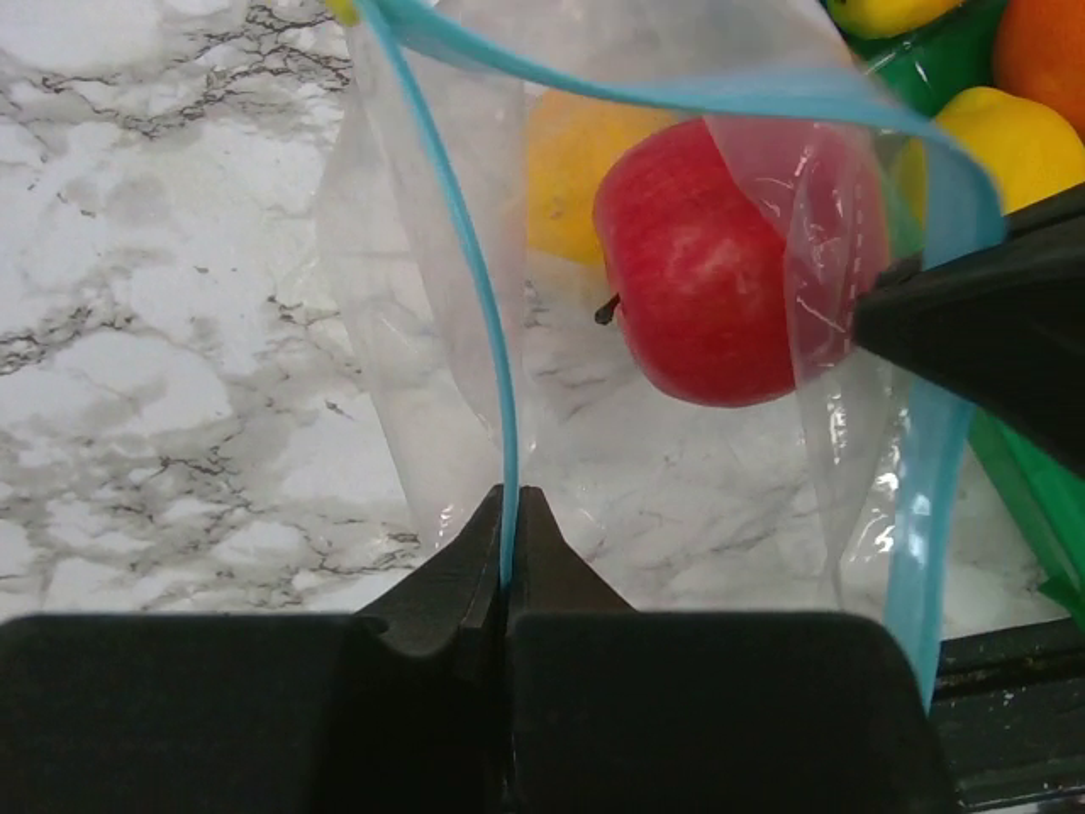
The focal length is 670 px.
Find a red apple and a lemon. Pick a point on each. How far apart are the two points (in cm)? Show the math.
Red apple: at (695, 255), depth ≈ 15.1 cm
Lemon: at (1029, 151), depth ≈ 22.0 cm
Gap across the image ≈ 13.8 cm
Depth gap = 22.0 - 15.1 = 6.9 cm
Total distance = √(gap across the image² + depth gap²) = √(13.8² + 6.9²) = 15.4 cm
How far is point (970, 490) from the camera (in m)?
0.304
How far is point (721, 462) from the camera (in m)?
0.303
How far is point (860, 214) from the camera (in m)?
0.139
